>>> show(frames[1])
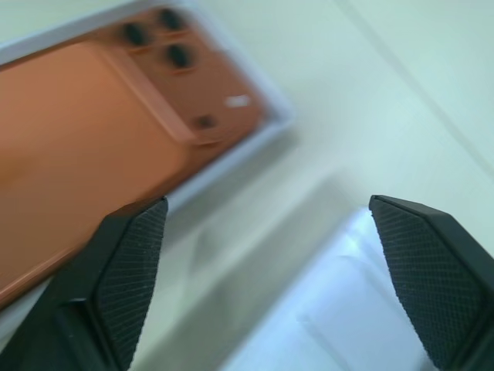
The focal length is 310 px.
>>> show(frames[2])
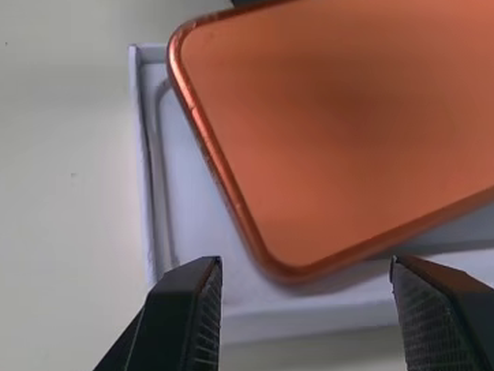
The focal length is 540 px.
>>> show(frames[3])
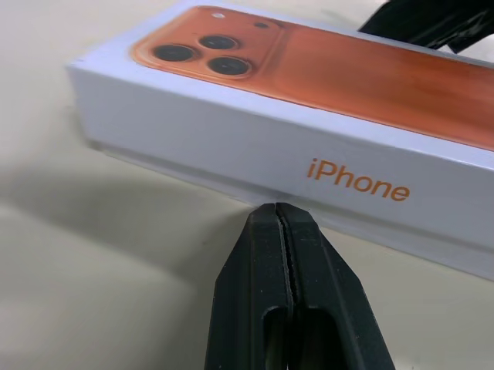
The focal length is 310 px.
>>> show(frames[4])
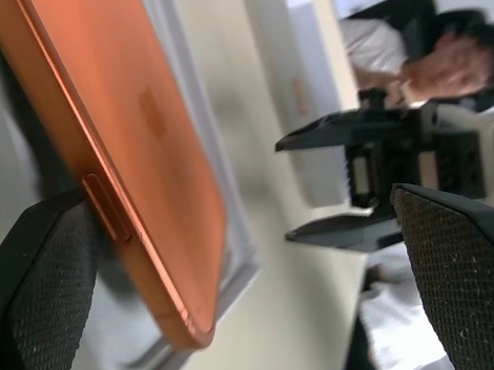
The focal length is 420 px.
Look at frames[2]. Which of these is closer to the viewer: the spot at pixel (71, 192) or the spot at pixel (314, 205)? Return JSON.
{"value": "spot at pixel (314, 205)"}
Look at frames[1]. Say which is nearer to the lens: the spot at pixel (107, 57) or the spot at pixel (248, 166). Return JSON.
{"value": "spot at pixel (107, 57)"}
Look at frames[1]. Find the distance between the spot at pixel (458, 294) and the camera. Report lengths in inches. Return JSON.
{"value_in": 2.4}
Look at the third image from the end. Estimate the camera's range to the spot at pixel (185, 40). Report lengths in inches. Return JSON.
{"value_in": 5.9}
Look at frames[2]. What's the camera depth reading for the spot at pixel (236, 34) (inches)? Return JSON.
{"value_in": 6.0}
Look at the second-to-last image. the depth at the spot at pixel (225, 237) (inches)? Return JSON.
{"value_in": 4.0}
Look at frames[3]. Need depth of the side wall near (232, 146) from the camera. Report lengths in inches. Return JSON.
{"value_in": 3.6}
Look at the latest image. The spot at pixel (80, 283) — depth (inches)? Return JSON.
{"value_in": 3.2}
